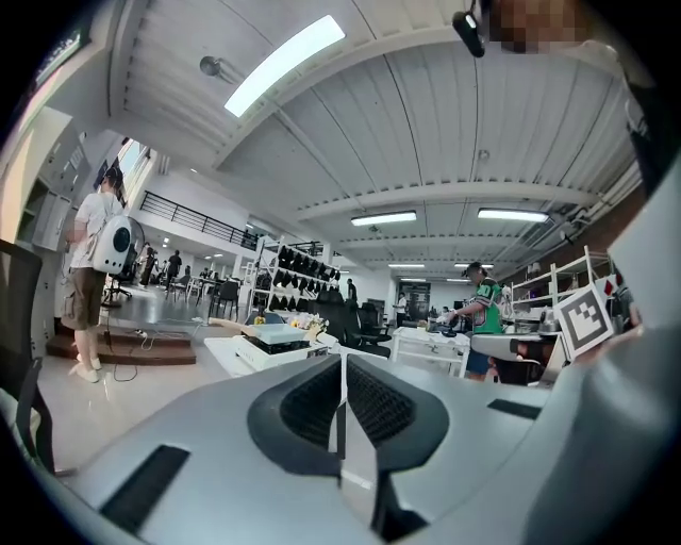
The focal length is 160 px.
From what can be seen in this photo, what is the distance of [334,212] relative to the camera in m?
3.03

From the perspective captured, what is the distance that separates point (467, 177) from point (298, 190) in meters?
2.80

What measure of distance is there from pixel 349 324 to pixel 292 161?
2.48 meters

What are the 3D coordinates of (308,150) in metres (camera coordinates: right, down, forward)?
(-0.471, -1.679, 1.837)

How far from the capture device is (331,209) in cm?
297.9

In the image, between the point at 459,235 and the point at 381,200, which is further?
the point at 459,235

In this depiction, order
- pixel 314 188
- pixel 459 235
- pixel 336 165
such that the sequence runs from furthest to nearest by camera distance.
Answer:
pixel 459 235 → pixel 314 188 → pixel 336 165

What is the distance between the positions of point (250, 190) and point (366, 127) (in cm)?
226.3

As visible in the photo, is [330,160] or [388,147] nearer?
[388,147]

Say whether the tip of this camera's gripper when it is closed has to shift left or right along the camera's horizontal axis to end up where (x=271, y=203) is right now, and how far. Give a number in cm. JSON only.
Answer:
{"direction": "left", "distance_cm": 145.5}

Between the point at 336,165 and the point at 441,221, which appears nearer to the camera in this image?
the point at 336,165

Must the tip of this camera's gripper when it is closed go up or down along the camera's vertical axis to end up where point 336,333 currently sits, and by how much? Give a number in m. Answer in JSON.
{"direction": "down", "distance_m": 0.681}

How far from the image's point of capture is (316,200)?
3047 mm

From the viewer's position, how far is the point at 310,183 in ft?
8.34

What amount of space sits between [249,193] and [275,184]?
0.50 m

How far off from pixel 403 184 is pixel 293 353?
2681 millimetres

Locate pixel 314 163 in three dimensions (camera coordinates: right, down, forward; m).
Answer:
(-0.417, -1.631, 2.067)

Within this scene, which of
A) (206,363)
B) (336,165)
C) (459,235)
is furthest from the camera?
(459,235)

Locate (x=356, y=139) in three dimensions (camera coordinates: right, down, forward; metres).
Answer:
(0.171, -1.627, 1.606)

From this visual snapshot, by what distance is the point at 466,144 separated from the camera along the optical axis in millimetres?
1285

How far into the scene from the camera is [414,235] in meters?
3.88

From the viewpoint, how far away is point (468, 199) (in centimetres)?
218.4

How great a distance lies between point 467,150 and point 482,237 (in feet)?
8.80

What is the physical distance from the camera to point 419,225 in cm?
333.6

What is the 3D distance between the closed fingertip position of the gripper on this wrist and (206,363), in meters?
2.52

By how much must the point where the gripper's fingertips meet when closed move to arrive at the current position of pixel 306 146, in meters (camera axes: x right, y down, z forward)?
(-0.478, -1.737, 1.647)

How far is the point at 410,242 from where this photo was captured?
3972 mm
